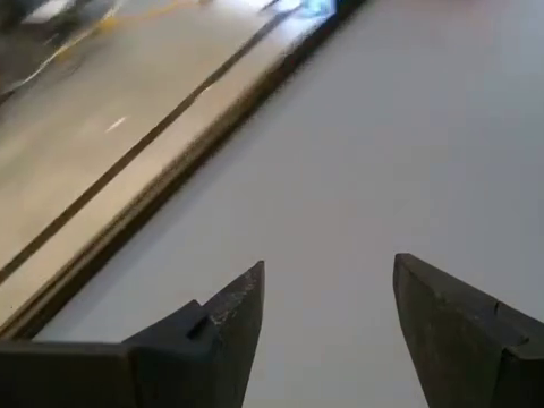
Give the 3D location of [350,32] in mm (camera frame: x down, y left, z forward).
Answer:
(-215, -99, 454)

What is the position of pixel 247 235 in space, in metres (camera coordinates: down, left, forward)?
(0.028, 0.021, 0.326)

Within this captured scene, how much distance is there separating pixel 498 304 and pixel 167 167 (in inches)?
13.66

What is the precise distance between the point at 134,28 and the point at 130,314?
2.736 metres

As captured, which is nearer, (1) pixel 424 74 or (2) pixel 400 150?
(2) pixel 400 150

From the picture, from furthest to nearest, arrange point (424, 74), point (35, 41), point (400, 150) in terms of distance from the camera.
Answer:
point (35, 41)
point (424, 74)
point (400, 150)

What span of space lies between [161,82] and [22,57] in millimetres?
1351

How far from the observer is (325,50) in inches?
17.60

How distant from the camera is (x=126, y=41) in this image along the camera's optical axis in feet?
8.203

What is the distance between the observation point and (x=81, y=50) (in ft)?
8.516

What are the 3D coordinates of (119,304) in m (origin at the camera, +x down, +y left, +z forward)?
(0.087, 0.132, 0.321)

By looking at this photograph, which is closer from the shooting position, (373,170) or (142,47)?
(373,170)

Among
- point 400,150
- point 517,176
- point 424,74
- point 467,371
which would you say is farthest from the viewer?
point 424,74

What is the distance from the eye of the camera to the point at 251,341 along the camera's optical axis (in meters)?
0.087

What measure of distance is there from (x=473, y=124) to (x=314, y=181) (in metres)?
0.155

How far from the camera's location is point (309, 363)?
0.252 meters

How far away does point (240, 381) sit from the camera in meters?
0.081

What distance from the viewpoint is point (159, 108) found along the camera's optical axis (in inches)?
77.40

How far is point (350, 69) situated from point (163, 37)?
231.1 centimetres

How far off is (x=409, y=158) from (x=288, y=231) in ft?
0.421

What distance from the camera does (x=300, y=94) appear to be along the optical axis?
41.3 cm

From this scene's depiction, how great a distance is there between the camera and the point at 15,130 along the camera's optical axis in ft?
7.285

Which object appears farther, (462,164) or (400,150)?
(400,150)
